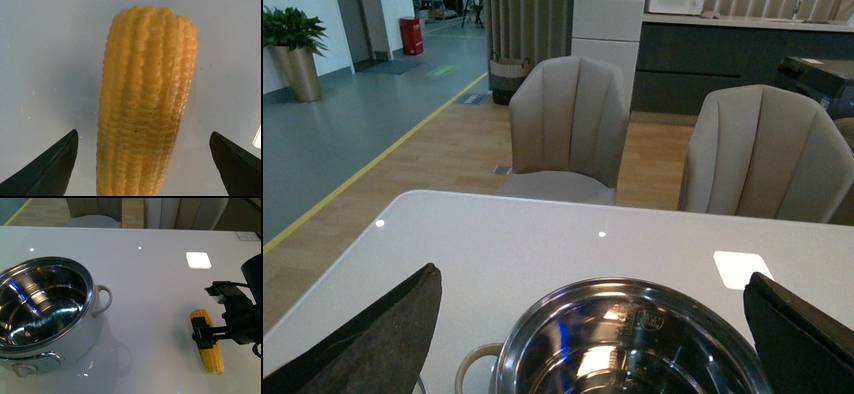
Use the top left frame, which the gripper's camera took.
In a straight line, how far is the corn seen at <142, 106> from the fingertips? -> Around 1.1 in, I'd say.
